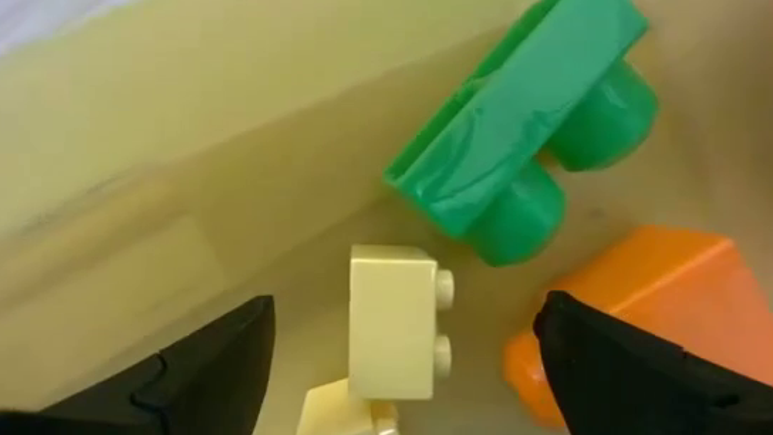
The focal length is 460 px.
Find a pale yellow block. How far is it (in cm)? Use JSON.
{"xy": [402, 289], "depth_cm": 10.2}
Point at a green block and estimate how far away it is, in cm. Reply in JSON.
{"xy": [553, 94], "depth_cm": 9.7}
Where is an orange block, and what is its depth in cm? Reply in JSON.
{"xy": [669, 282], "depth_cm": 10.3}
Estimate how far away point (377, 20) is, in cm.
12.7
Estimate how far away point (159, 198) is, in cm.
13.2
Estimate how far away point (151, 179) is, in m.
0.13
